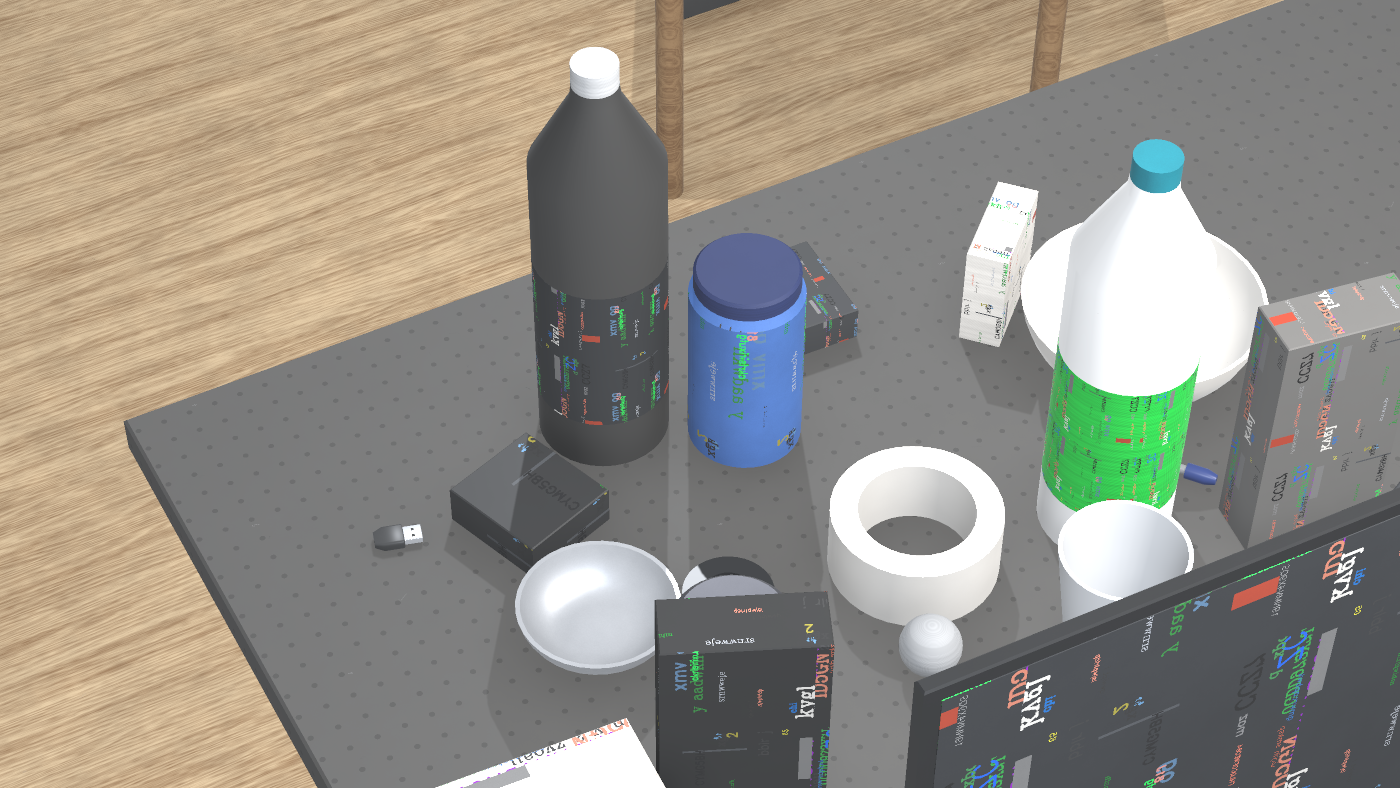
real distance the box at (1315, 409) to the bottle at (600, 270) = 0.45 meters
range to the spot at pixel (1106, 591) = 1.86 meters
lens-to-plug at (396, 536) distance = 1.91 meters
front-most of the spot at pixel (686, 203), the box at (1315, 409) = the box at (1315, 409)
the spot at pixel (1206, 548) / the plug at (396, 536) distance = 0.53 meters
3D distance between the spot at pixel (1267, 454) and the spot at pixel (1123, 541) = 0.11 meters
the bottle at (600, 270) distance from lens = 1.83 meters
